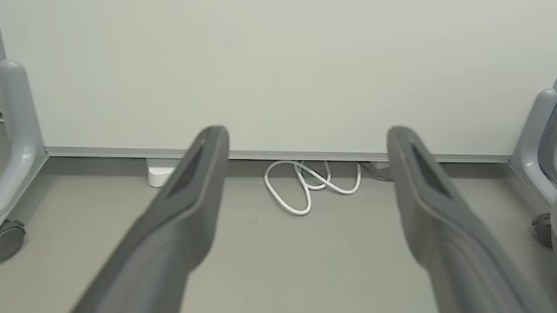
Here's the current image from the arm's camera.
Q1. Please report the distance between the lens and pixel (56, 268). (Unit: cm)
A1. approximately 67.4 cm

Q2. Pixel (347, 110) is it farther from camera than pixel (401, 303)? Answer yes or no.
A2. yes

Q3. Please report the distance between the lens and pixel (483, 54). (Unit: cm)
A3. approximately 69.8 cm

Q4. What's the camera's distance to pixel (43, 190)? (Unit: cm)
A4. approximately 80.5 cm

